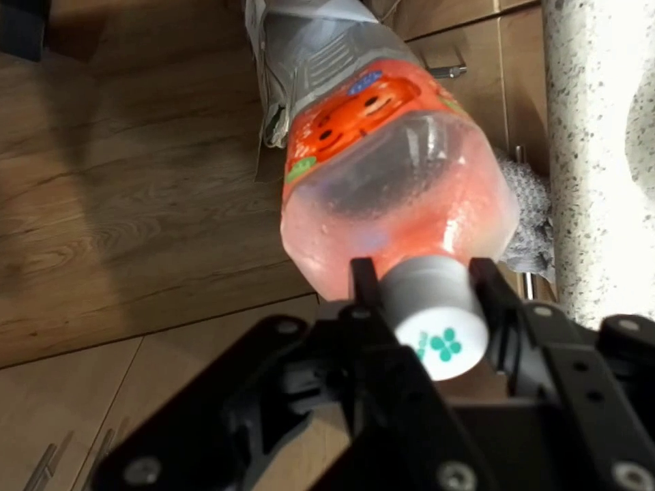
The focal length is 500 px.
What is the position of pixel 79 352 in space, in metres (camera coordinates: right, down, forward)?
(-0.560, 0.242, 1.139)

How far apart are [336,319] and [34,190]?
46.42 inches

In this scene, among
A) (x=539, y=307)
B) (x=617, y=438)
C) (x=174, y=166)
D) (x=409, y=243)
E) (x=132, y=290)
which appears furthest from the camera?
(x=132, y=290)

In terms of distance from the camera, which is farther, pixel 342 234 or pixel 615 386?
pixel 342 234

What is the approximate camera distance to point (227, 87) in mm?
1092

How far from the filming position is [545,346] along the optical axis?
0.107 metres

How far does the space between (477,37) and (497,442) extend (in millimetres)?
520

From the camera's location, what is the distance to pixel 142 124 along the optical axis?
1.091 metres

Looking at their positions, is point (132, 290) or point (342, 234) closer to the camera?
point (342, 234)

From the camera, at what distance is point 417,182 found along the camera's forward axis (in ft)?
0.596

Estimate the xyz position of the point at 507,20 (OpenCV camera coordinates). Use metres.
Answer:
(0.164, -0.206, 0.456)

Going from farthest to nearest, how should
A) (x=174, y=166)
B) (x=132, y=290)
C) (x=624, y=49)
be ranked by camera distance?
1. (x=132, y=290)
2. (x=174, y=166)
3. (x=624, y=49)

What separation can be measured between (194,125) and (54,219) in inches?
14.98

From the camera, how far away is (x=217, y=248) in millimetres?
1202

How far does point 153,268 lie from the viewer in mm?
1193

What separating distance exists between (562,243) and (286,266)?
35.73 inches

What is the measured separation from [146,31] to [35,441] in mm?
802

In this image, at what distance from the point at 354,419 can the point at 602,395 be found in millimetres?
48

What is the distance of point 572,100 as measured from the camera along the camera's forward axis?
338mm

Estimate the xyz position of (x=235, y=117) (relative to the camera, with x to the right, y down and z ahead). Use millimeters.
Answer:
(-205, -284, 1113)

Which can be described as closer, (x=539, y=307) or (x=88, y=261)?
(x=539, y=307)

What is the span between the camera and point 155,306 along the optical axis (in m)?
1.224

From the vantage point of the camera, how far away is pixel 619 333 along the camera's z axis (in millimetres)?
118
